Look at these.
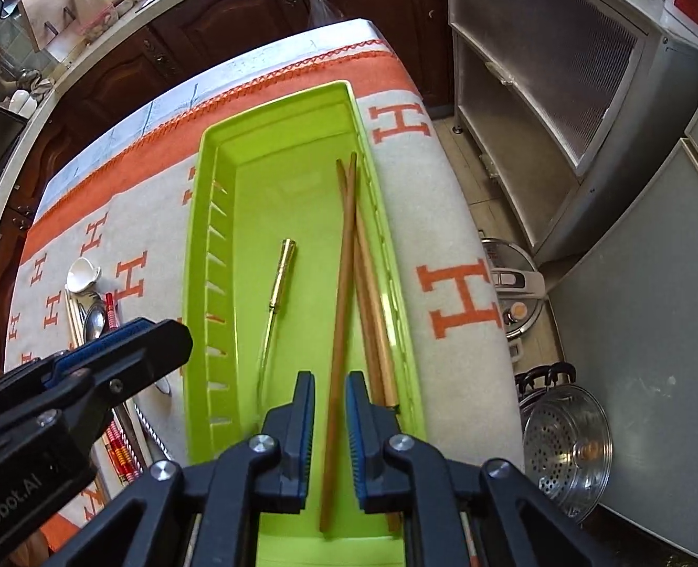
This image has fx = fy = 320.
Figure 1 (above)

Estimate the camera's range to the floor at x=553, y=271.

0.720 meters

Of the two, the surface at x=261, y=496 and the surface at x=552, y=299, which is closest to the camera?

The surface at x=261, y=496

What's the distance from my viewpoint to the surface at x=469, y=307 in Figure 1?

0.175 meters

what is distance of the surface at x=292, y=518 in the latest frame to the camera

0.152 meters

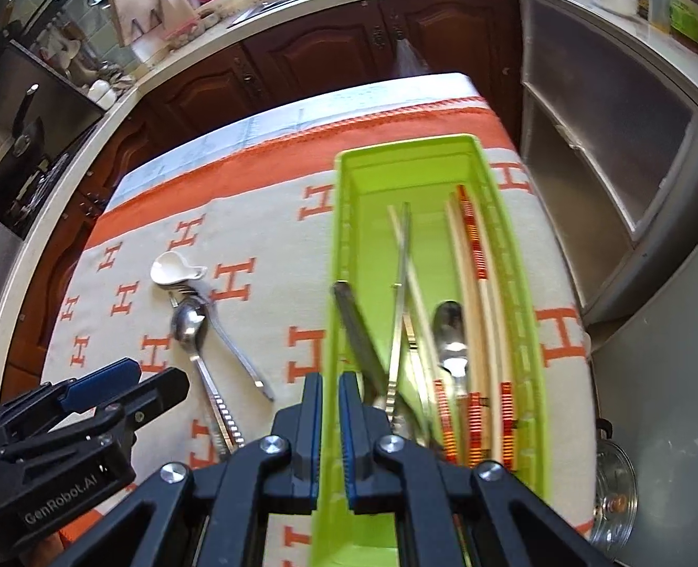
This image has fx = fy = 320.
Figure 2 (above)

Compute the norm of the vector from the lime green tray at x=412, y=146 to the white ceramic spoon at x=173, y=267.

0.269 meters

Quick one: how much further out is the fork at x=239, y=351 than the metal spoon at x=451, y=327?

0.047 meters

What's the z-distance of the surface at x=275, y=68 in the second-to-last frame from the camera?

0.305 meters

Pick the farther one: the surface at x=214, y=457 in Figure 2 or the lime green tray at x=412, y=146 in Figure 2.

The lime green tray at x=412, y=146 in Figure 2

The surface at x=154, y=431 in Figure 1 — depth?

0.188 meters

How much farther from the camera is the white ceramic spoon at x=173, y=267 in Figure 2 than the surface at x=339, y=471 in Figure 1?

0.153 meters

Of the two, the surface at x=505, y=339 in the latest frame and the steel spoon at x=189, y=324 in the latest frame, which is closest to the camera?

The surface at x=505, y=339 in the latest frame

